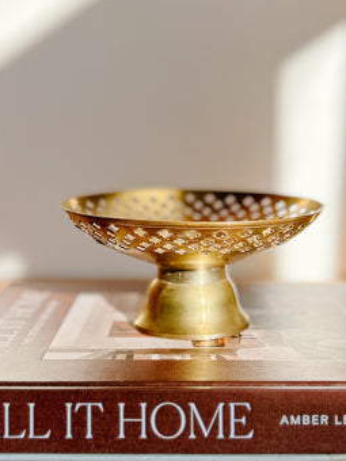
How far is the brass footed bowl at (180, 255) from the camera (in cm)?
56.6
